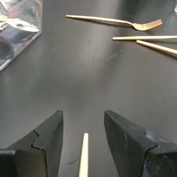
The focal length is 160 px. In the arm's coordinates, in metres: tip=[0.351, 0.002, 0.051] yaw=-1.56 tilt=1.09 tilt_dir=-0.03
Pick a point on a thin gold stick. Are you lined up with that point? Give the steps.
Thin gold stick: pixel (83, 155)
Spot straight below the gripper: (76, 148)
Gap right in the image ≈ 0.006 m
Gap up in the image ≈ -0.006 m
Image right, in the arm's axes = (cos(yaw), sin(yaw)) = (cos(-1.56), sin(-1.56)) = (0.011, -1.000)
Image up, in the arm's axes = (-sin(yaw), cos(yaw)) = (1.000, 0.011)
Move = gap right * image right + gap up * image up = 0.006 * (0.011, -1.000) + (-0.006) * (1.000, 0.011) = (-0.006, -0.006) m
Goal = tip + move = (0.351, 0.002) + (-0.006, -0.006) = (0.345, -0.004) m
Distance to move = sqrt((-0.006)^2 + (-0.006)^2) = 0.008 m
Lined up (within 0.02 m)? 0.008 < 0.02, so yes
